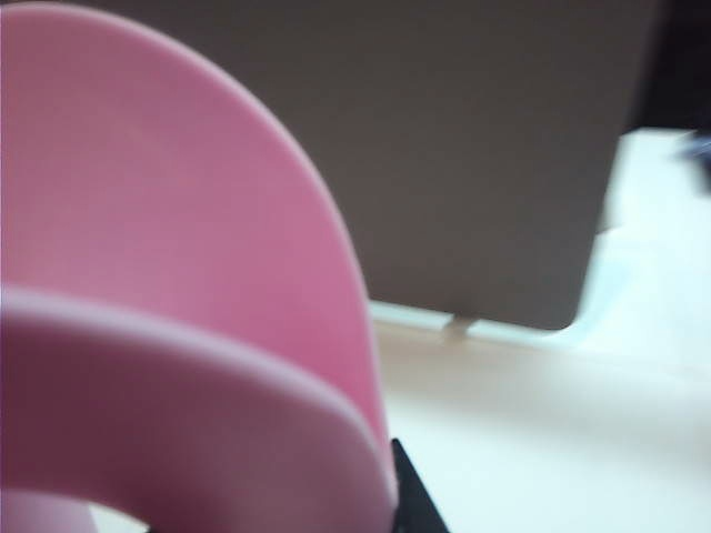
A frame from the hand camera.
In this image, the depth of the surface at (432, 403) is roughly 0.428 metres.
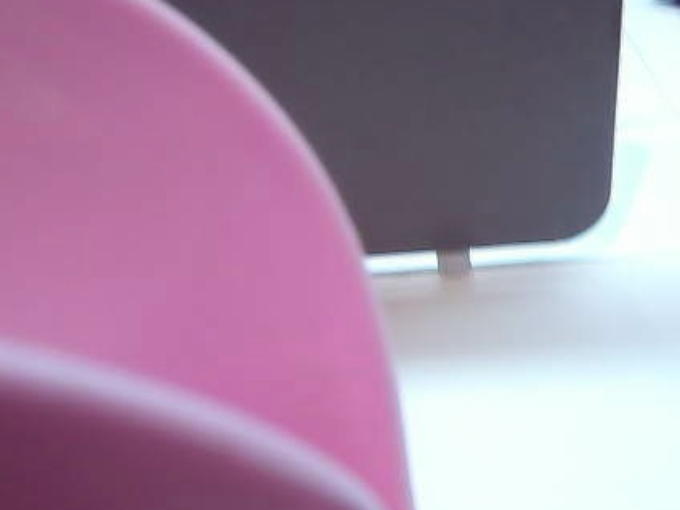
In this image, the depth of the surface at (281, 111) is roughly 0.448 metres.
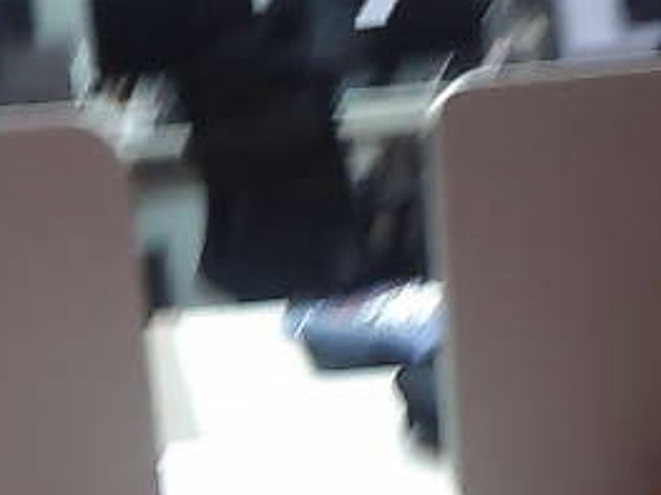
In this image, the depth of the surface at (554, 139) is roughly 0.747 metres.
